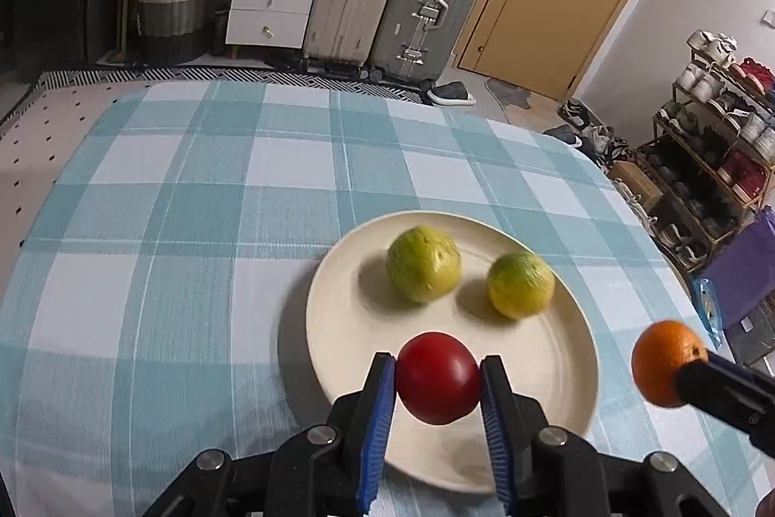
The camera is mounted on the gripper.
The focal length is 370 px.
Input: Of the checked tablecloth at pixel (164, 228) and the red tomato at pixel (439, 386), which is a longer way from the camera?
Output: checked tablecloth
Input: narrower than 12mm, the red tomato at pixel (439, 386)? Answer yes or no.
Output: No.
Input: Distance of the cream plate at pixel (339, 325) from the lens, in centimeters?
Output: 21.3
